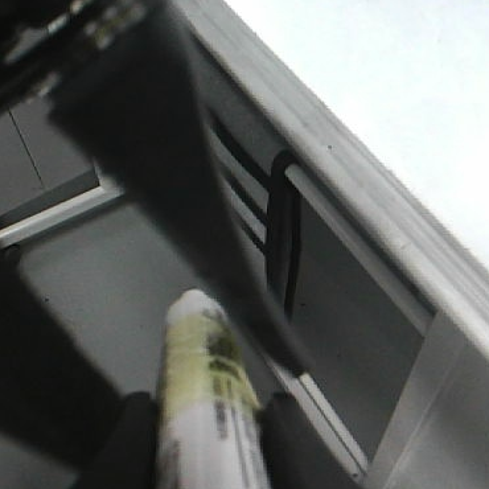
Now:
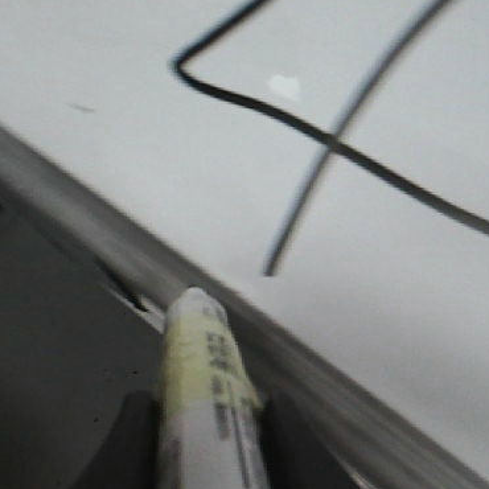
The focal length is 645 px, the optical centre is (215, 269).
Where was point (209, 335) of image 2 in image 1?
moved
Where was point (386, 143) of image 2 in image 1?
out of view
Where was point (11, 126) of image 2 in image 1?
[395, 176]
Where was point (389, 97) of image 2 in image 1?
out of view
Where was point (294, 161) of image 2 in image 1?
out of view
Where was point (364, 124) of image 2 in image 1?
out of view
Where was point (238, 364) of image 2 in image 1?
moved
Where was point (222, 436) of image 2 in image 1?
moved
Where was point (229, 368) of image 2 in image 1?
moved
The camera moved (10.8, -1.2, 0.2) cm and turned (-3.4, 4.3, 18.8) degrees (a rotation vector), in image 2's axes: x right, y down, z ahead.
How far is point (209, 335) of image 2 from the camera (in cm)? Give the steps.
In image 1: it moved, so can't triangulate
Estimated depth ≈ 12.6 cm
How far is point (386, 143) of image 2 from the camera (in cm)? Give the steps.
In image 1: out of view, so can't triangulate
Estimated depth ≈ 16.0 cm
